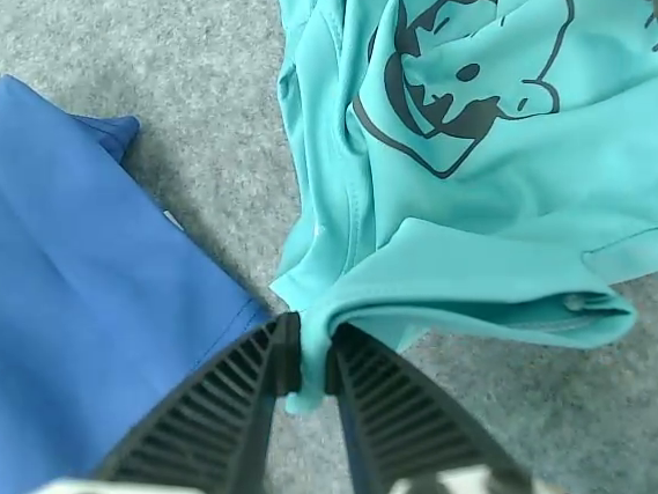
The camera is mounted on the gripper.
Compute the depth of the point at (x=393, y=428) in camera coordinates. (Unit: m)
0.093 m
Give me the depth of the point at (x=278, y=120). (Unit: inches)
10.7 in
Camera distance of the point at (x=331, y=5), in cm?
25.1 cm
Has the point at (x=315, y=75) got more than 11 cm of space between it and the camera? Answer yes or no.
Yes
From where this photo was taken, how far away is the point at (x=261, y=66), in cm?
27.8 cm
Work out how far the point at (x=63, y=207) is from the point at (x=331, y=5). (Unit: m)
0.156 m
